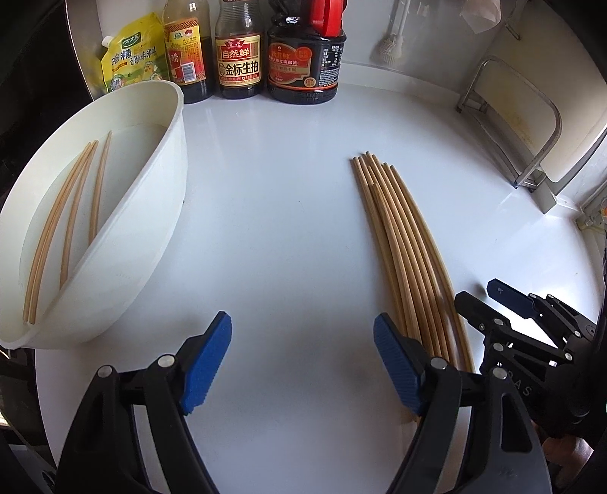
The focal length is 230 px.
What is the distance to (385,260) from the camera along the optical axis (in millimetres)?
172

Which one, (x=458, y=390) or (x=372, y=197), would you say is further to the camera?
(x=372, y=197)

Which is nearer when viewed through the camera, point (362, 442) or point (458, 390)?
point (458, 390)

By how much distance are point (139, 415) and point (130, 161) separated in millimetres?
227

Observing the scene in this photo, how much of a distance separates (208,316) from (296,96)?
0.27m

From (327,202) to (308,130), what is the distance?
0.11 metres

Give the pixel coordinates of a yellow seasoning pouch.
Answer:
[128, 53]

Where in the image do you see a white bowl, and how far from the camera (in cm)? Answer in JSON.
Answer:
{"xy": [166, 182], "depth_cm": 12.0}

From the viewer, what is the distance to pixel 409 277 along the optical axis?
0.16 m

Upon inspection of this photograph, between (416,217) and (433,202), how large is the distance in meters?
0.04

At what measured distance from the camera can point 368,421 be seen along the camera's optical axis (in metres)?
0.12

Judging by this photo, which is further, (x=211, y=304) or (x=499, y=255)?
(x=499, y=255)

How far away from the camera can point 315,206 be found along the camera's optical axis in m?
0.19

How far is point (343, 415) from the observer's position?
0.12m

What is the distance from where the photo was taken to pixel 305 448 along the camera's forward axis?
0.367ft

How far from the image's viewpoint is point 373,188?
198 millimetres

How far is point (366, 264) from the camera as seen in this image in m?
0.17

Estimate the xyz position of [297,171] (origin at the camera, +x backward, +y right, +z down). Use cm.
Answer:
(-20.7, -0.5, -7.7)

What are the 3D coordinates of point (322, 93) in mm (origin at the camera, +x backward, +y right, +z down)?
(-253, 26, -212)
